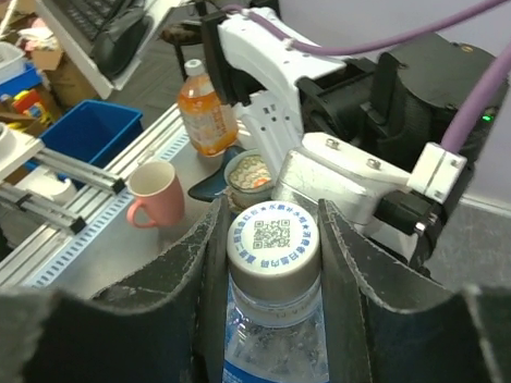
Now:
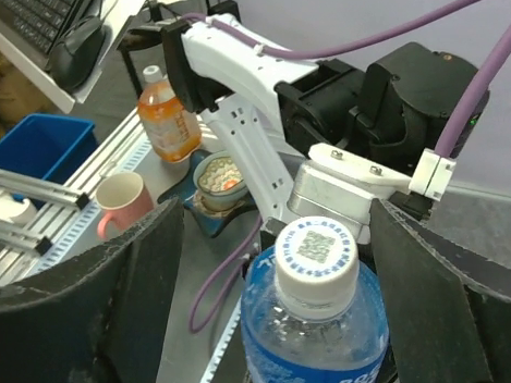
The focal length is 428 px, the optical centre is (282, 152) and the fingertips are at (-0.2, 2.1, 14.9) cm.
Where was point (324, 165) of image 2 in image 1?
[315, 153]
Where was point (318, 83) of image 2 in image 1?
[341, 81]
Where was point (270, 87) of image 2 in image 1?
[292, 82]
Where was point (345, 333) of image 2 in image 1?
[305, 342]
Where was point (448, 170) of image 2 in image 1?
[453, 166]
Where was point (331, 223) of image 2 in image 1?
[297, 211]
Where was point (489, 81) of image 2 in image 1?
[508, 70]
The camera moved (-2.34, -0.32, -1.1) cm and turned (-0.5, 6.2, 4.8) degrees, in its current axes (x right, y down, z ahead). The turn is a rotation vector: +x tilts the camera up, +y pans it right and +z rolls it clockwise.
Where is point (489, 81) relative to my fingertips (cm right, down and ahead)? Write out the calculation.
Match in image 1: (508, 70)
Lens distortion: small
Corrected for the turn = (508, 70) rotated by (0.5, -6.2, -4.8) degrees = (445, 54)
Shift in x = 445 - 489 = -44 px
Pixels from centre = 445 - 282 = 163 px
Depth = (focal length × move right - pixels from centre × move ahead) / shift = (428 × (-2.34) - 163 × (-1.1)) / (-44) = (-1001.52 - (-179.3)) / (-44) = -822.22 / (-44) = 18.7 cm
Right of the camera ≈ 9.2 cm
Down from the camera ≈ -3.1 cm
Offset = (right, down, depth) - fingertips = (9.2, -3.1, 18.7) - (-0.2, 2.1, 14.9) = (9.4, -5.2, 3.8) cm
Would the fingertips close on that exact spot? no
